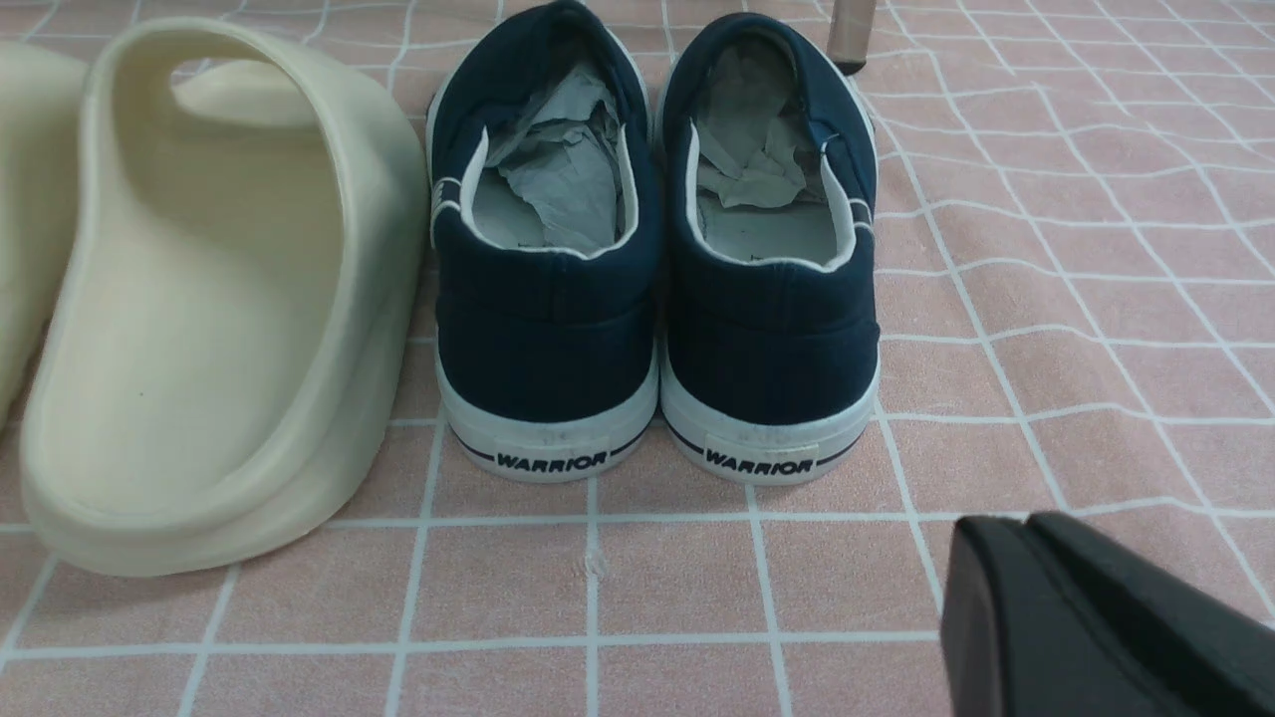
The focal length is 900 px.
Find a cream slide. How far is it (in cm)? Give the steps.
Position in the image: (220, 300)
Opposite edges: (179, 573), (279, 39)
Size in the image = sqrt((279 - 179)**2 + (573 - 39)**2) = 543 px
Real size ~ 16.6 cm
Depth = focal length * real size / size in the image = 900 * 16.6 / 543 = 27.5 cm
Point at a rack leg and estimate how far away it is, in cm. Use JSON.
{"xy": [852, 29], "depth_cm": 49.3}
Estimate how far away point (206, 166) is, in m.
0.335
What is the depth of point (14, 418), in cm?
28.9
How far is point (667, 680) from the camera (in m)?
0.233
